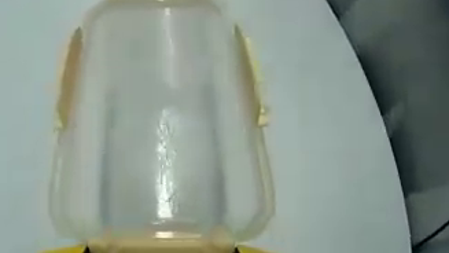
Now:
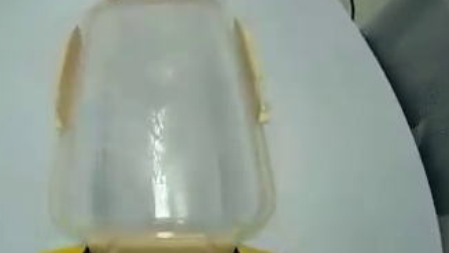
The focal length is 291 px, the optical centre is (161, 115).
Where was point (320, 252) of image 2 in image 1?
[275, 131]
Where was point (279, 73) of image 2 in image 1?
[250, 15]
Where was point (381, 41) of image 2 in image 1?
[339, 4]
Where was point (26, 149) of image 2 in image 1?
[59, 52]
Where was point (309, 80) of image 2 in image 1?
[273, 22]
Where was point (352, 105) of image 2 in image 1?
[307, 41]
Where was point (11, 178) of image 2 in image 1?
[45, 71]
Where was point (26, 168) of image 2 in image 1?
[58, 64]
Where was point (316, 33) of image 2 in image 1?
out of view
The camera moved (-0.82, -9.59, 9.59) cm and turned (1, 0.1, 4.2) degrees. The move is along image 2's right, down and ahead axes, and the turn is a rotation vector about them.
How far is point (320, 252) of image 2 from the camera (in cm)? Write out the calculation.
In image 1: (275, 131)
Lens distortion: too large to triangulate
Depth by eye ≈ 18.8 cm
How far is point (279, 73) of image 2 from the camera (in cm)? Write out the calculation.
In image 1: (250, 15)
Lens distortion: too large to triangulate
Depth by eye ≈ 27.6 cm
